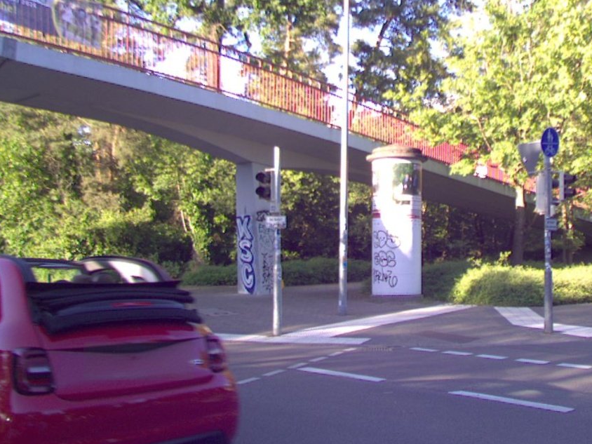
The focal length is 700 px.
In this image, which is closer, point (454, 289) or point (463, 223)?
point (454, 289)

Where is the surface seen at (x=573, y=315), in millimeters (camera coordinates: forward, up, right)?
(15518, -2118, 6411)

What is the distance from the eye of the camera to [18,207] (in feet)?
102

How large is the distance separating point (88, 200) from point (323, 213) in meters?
10.2

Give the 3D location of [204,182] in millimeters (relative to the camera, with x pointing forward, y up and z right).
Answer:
(30318, 1635, -3783)

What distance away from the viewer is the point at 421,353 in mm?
11174

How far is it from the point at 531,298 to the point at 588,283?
2.46m

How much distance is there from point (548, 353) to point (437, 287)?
8899 mm

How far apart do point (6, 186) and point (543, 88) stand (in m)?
24.9

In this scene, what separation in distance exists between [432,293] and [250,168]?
6.42 m

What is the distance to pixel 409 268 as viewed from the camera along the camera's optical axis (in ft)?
60.0

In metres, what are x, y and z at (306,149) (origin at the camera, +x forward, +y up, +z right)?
(21.62, 2.14, 0.39)

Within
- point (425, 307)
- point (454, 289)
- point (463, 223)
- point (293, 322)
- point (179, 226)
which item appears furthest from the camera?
point (463, 223)

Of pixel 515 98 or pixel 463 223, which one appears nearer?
pixel 515 98

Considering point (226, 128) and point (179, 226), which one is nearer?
point (226, 128)

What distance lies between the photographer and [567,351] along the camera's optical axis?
11116 millimetres

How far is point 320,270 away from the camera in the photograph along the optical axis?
86.6 ft

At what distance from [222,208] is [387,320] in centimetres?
1515

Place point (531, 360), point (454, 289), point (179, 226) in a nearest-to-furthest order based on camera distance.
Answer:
point (531, 360)
point (454, 289)
point (179, 226)

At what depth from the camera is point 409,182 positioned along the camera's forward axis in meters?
18.5

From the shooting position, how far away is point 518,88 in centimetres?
1928

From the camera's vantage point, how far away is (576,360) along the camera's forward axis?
10.1 metres

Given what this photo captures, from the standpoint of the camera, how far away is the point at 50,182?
118 feet
